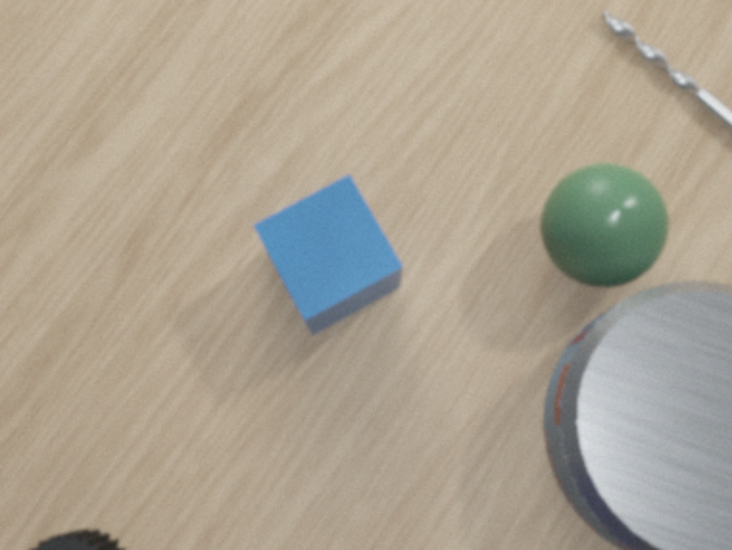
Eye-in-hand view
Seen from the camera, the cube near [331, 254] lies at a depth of 26.2 cm.
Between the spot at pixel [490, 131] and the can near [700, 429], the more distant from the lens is the spot at pixel [490, 131].
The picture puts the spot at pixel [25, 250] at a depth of 29.7 cm.
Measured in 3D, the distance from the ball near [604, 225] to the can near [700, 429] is 6.4 cm.
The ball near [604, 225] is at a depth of 25.8 cm.
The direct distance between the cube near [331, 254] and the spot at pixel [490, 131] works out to 8.2 cm.
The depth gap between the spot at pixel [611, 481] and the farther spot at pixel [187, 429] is 3.8 cm.
